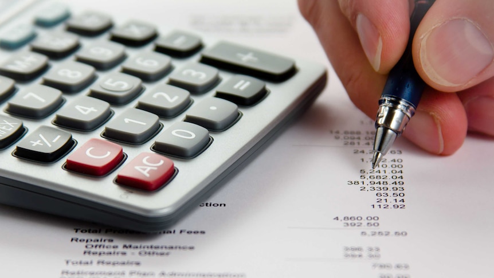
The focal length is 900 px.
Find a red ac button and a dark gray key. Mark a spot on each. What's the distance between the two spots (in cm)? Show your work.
Red ac button: at (146, 172), depth ≈ 19.0 cm
Dark gray key: at (249, 61), depth ≈ 23.2 cm
Difference in the image plane ≈ 3.5 cm
Depth difference = 23.2 − 19.0 = 4.2 cm
Straight-line distance = √(difference in the image plane² + depth difference²) = √(3.5² + 4.2²) = 5.5 cm
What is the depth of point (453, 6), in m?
0.195
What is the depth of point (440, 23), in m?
0.196
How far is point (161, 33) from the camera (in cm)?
25.0
